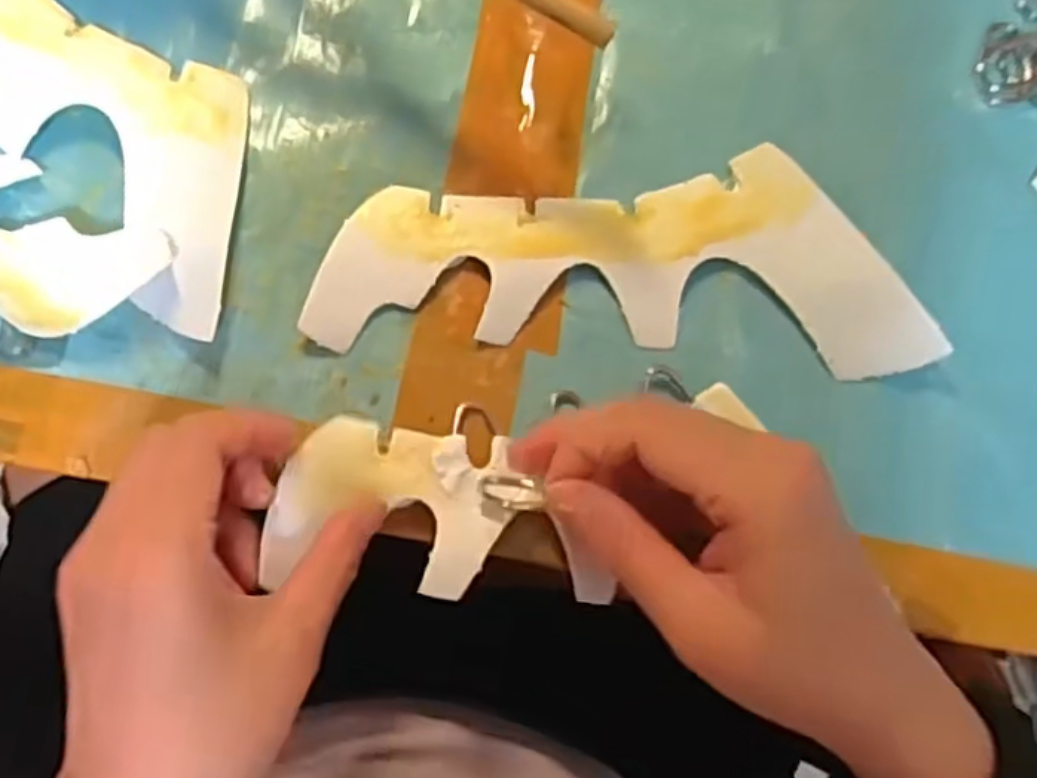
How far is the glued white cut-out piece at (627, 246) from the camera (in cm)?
32.5
